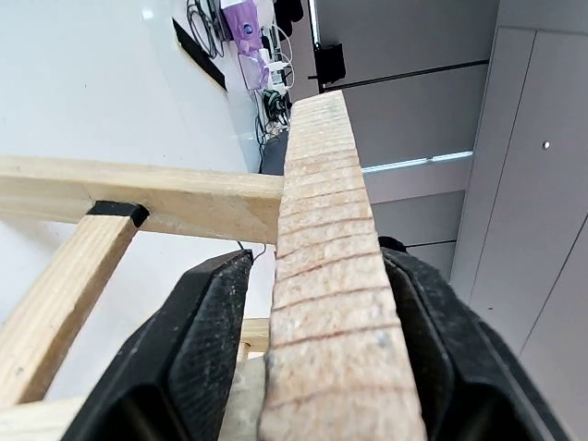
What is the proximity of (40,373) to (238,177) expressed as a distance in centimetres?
9.7

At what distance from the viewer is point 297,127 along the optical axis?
0.14 meters

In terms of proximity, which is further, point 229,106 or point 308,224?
point 229,106

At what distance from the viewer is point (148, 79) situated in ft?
1.29

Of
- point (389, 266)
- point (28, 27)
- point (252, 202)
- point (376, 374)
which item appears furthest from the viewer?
point (28, 27)

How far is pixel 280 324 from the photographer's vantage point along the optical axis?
0.206ft

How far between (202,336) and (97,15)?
404mm

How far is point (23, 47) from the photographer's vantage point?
229mm

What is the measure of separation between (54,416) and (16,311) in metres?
0.06

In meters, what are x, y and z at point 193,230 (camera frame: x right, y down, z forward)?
(-0.052, 0.005, 0.147)

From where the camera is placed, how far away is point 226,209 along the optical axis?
5.15 inches

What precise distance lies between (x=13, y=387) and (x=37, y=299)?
0.03 metres

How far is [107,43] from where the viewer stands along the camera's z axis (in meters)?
0.33

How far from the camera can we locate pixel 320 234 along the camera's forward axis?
0.08 metres

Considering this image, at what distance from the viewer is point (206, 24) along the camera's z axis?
0.63 meters

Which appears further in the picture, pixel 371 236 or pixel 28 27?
pixel 28 27

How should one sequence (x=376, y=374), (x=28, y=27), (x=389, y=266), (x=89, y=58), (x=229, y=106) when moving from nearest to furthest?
(x=376, y=374), (x=389, y=266), (x=28, y=27), (x=89, y=58), (x=229, y=106)

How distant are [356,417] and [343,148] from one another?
0.305 feet

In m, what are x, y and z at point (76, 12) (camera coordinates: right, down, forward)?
(-0.212, -0.202, 0.291)

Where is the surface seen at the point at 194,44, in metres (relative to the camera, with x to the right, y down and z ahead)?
(-0.186, -0.328, 0.560)

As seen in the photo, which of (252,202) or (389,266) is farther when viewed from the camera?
(252,202)

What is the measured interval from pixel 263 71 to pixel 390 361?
96.3cm

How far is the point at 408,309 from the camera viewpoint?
0.214 ft
